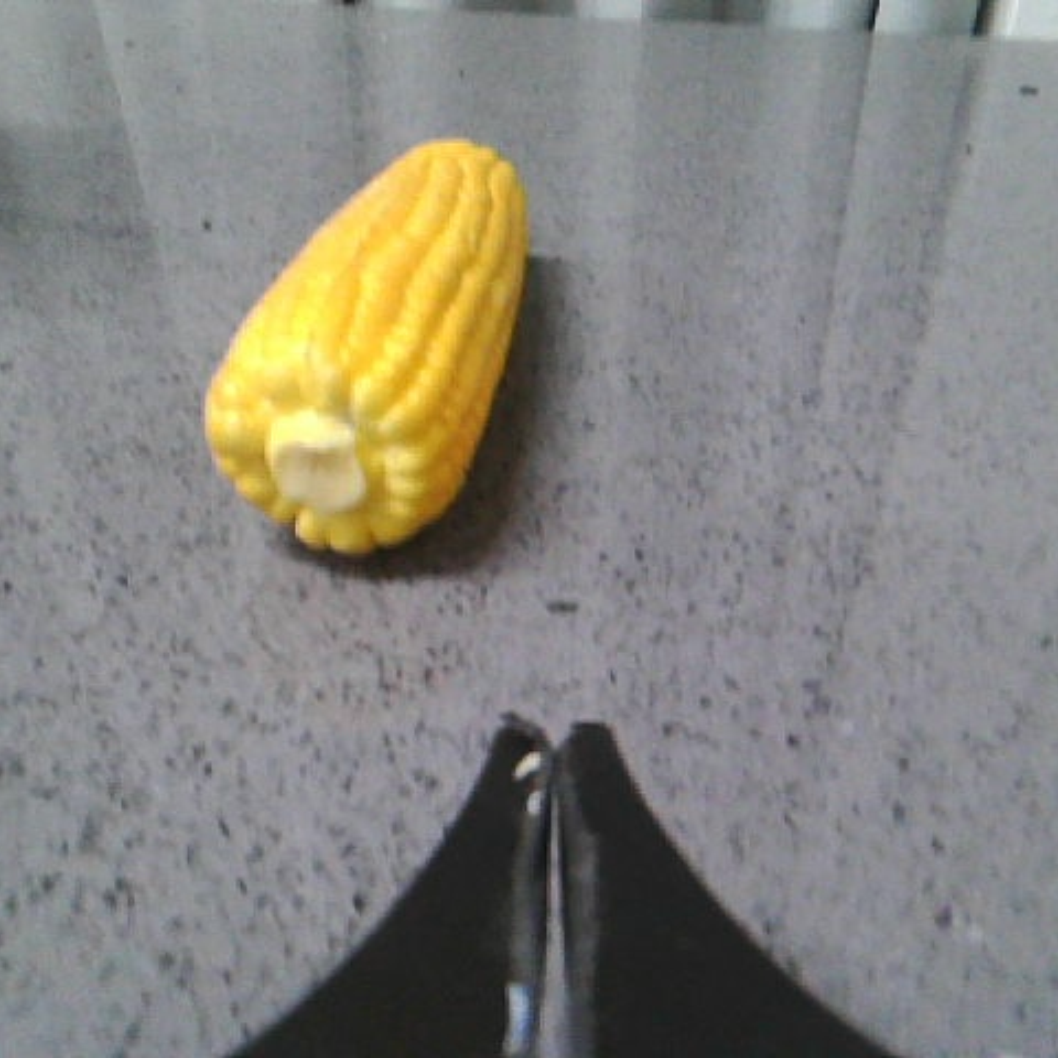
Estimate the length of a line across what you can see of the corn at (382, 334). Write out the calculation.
Physical span ~ 5.1 cm
Endpoints: (291, 265), (486, 413)
Span in pixels = sqrt((486 - 291)**2 + (413 - 265)**2) = 245 px
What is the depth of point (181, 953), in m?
0.149
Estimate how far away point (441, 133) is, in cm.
44.6
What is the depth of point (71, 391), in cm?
27.0
